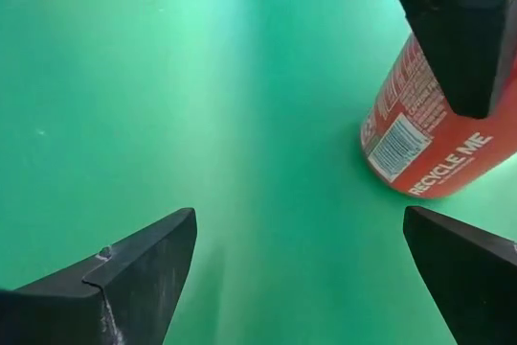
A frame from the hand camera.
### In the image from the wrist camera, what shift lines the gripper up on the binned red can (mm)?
Right by 52 millimetres, up by 21 millimetres.

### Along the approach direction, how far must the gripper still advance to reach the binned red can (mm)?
Roughly 26 millimetres.

